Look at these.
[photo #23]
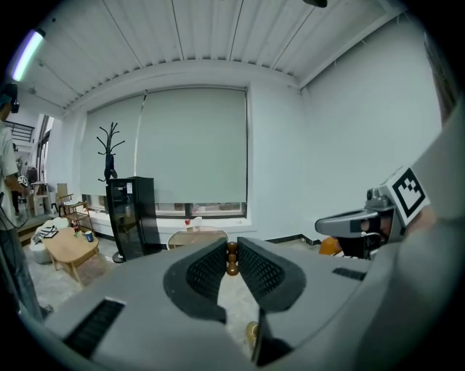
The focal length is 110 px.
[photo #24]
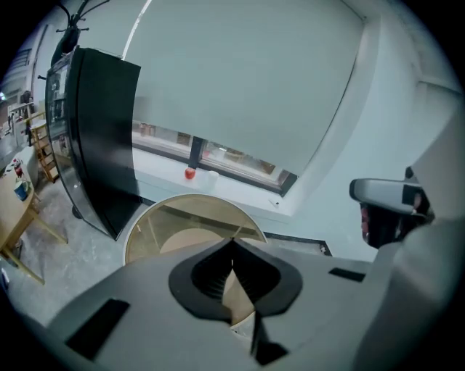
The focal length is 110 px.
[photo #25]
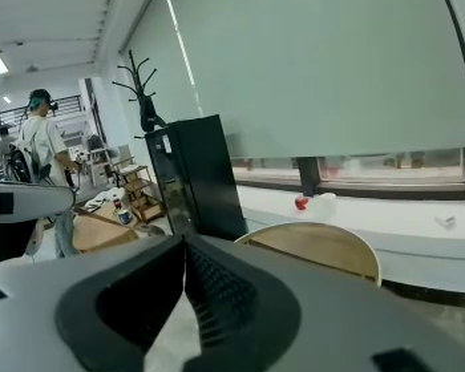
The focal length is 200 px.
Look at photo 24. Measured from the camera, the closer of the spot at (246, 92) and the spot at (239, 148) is the spot at (246, 92).
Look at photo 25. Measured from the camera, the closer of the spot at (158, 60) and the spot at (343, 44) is the spot at (343, 44).
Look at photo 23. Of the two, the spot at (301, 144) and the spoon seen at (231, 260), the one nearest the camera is the spoon seen at (231, 260).
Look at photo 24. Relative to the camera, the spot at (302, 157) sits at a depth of 2.6ft.
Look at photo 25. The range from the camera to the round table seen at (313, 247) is 3.2ft.
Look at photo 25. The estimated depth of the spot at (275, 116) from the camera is 3.9ft.
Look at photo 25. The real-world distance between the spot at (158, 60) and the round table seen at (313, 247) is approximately 7.2ft.
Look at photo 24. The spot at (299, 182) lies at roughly 2.9ft from the camera.
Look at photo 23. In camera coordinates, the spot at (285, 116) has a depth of 4.8ft.
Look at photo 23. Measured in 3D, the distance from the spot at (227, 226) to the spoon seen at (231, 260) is 4.7ft.
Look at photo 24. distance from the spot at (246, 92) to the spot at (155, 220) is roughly 2.9ft
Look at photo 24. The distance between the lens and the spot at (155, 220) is 1.5ft.
